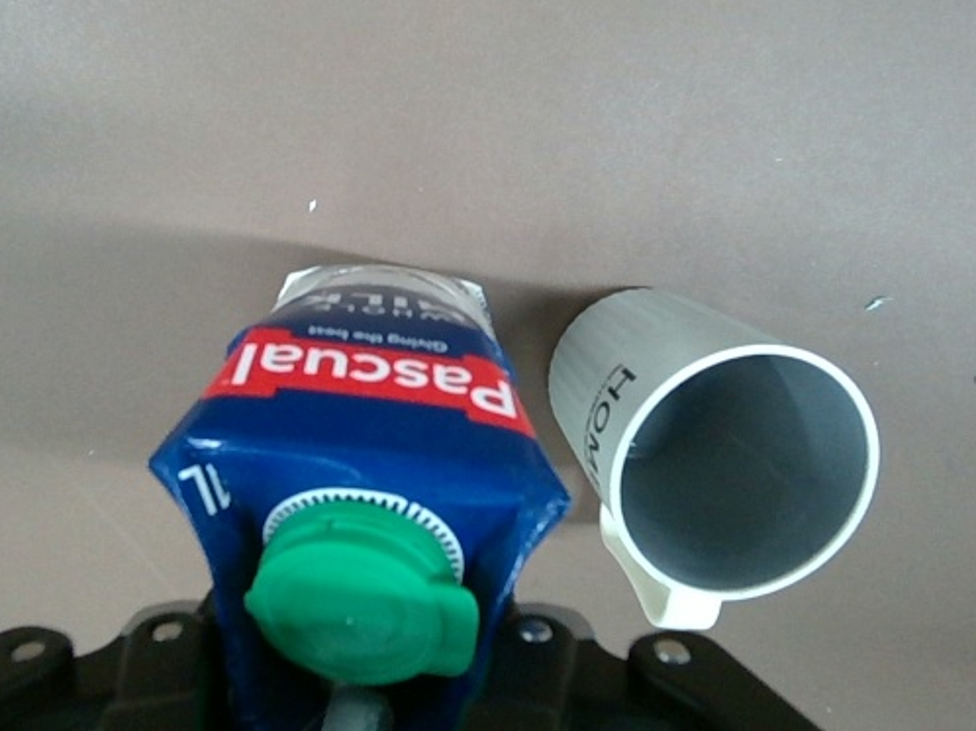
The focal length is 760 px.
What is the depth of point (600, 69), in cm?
28.3
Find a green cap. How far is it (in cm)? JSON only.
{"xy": [359, 598], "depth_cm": 10.8}
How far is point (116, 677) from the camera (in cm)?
10.7
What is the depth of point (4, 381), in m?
0.297
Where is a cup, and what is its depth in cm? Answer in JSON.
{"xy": [726, 445], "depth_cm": 28.7}
